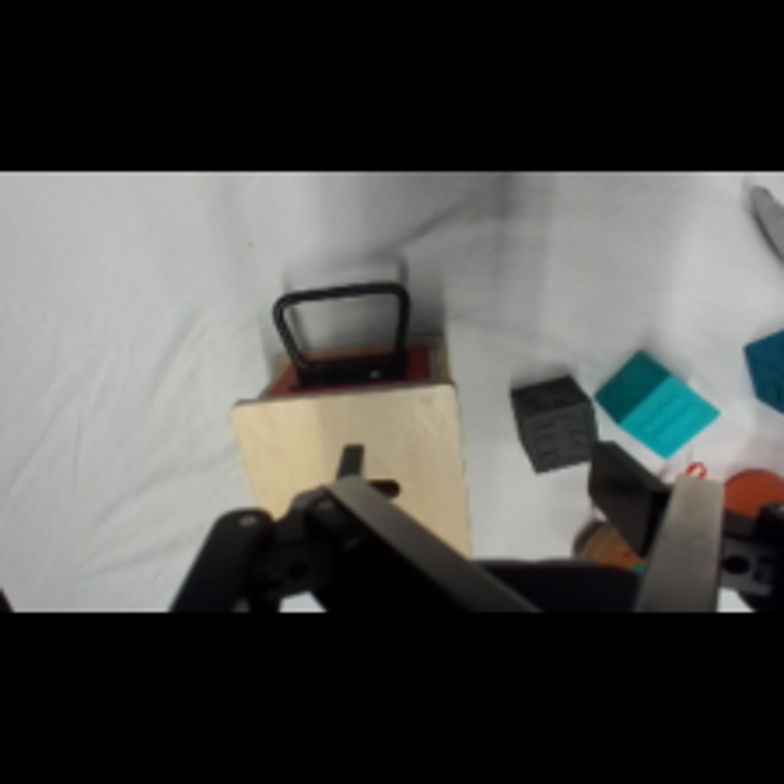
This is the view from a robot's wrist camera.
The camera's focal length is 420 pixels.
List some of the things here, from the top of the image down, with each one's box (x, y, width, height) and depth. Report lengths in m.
teal cube: [595, 354, 126, 104]; 0.337 m
black cube: [511, 378, 87, 94]; 0.348 m
orange round object: [724, 469, 60, 49]; 0.408 m
brown round object: [578, 522, 66, 48]; 0.419 m

